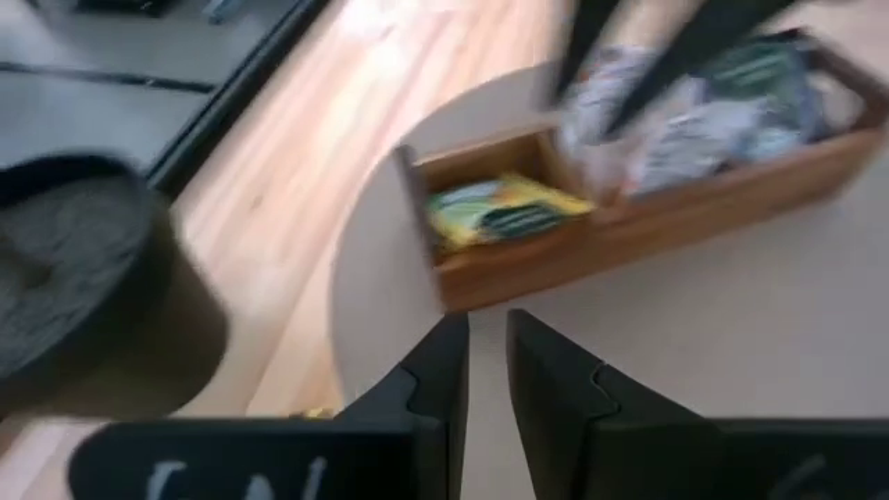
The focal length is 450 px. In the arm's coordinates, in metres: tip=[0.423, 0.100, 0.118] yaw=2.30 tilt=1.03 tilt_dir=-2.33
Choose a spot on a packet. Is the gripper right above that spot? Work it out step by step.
Packet: pixel (502, 209)
Spot straight below the gripper: (504, 462)
Offset right in the image ≈ 0.007 m
Offset up in the image ≈ 0.098 m
Image right, in the arm's axes = (cos(yaw), sin(yaw)) = (cos(2.30), sin(2.30)) = (-0.666, 0.746)
Image up, in the arm's axes = (-sin(yaw), cos(yaw)) = (-0.746, -0.666)
Move = offset right × image right + offset up × image up = 0.007 × (-0.666, 0.746) + 0.098 × (-0.746, -0.666) = (-0.078, -0.060) m
Target = tip + move = (0.423, 0.100) + (-0.078, -0.060) = (0.345, 0.040) m
Distance to move = √((-0.078)² + (-0.060)²) = 0.098 m
Lined up (within 0.02 m)? 0.098 ≥ 0.02, so no
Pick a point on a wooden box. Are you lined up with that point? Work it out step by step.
Wooden box: pixel (684, 214)
Spot straight below the gripper: (504, 462)
Offset right in the image ≈ 0.099 m
Offset up in the image ≈ 0.105 m
Image right, in the arm's axes = (cos(yaw), sin(yaw)) = (cos(2.30), sin(2.30)) = (-0.666, 0.746)
Image up, in the arm's axes = (-sin(yaw), cos(yaw)) = (-0.746, -0.666)
Move = offset right × image right + offset up × image up = 0.099 × (-0.666, 0.746) + 0.105 × (-0.746, -0.666) = (-0.144, 0.004) m
Target = tip + move = (0.423, 0.100) + (-0.144, 0.004) = (0.279, 0.104) m
Distance to move = √((-0.144)² + 0.004²) = 0.144 m
Lined up (within 0.02 m)? 0.144 ≥ 0.02, so no
